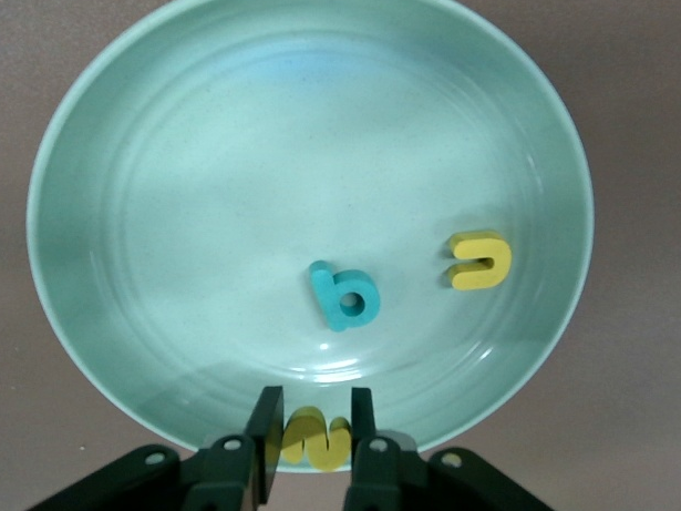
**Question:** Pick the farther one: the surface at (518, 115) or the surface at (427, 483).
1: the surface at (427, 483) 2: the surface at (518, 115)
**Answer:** 2: the surface at (518, 115)

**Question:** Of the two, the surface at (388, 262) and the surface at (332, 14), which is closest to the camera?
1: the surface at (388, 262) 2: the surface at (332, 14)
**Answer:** 2: the surface at (332, 14)

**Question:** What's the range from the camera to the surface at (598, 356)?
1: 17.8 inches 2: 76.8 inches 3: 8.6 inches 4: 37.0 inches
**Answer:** 3: 8.6 inches

